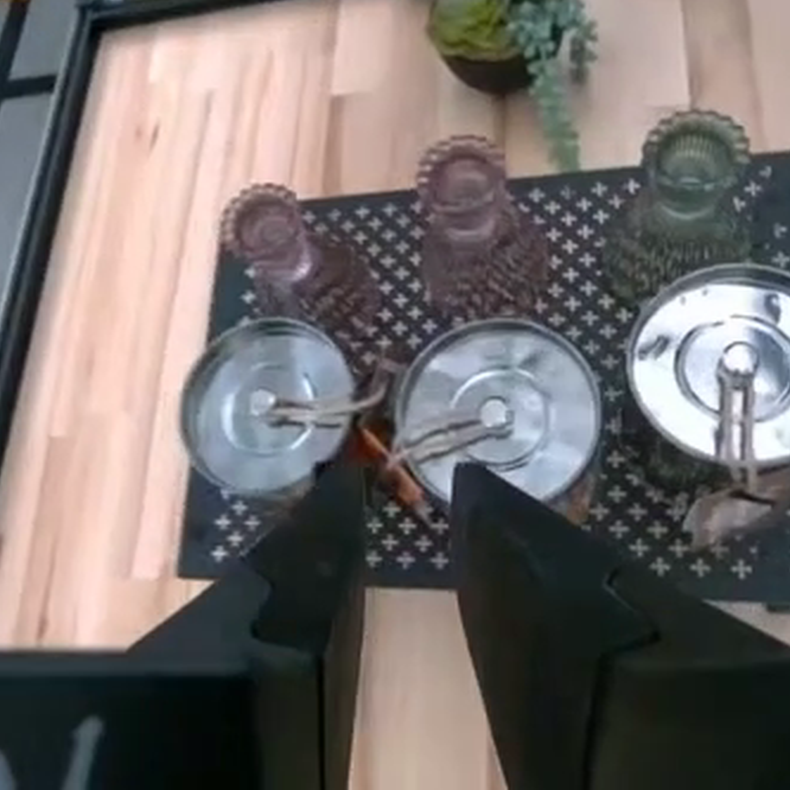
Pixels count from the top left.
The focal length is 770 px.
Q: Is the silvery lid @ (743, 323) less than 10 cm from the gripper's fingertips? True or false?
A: False
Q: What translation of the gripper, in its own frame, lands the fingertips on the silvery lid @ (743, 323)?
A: 13.4 cm to the right, 2.3 cm down, 16.8 cm forward
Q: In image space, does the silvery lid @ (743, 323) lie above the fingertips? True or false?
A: True
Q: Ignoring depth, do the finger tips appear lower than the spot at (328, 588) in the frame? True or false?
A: False
